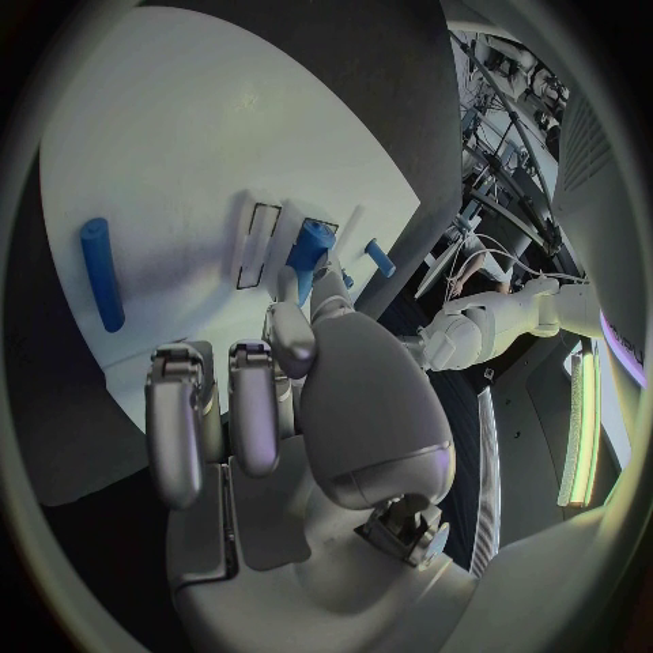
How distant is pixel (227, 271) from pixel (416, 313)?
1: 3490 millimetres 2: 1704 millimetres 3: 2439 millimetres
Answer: 3
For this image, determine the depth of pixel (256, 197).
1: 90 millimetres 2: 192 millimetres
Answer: 1
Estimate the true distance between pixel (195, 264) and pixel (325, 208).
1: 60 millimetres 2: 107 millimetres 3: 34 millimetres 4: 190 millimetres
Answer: 2
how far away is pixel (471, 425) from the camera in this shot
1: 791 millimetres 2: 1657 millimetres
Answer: 2
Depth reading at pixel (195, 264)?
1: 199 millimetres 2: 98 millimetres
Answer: 2
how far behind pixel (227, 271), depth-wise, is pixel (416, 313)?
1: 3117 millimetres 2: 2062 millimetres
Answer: 2
